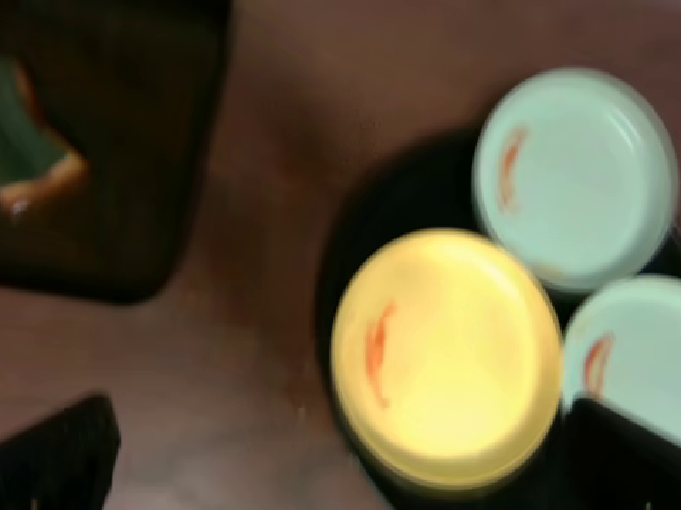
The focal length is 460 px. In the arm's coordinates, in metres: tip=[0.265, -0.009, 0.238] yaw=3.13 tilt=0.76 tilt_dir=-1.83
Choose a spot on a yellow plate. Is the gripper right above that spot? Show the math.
Yellow plate: pixel (444, 342)
Going straight down, the gripper lands at: (255, 395)
Error right in the image: about 0.144 m
Error up in the image: about 0.042 m
Image right, in the arm's axes = (cos(yaw), sin(yaw)) = (cos(3.13), sin(3.13)) = (-1.000, 0.012)
Image up, in the arm's axes = (-sin(yaw), cos(yaw)) = (-0.012, -1.000)
Move = error right * image right + error up * image up = 0.144 * (-1.000, 0.012) + 0.042 * (-0.012, -1.000) = (-0.145, -0.040) m
Goal = tip + move = (0.265, -0.009) + (-0.145, -0.040) = (0.120, -0.049) m
Distance to move = sqrt((-0.145)^2 + (-0.040)^2) = 0.150 m
Lined up (within 0.02 m)? 0.150 >= 0.02, so no
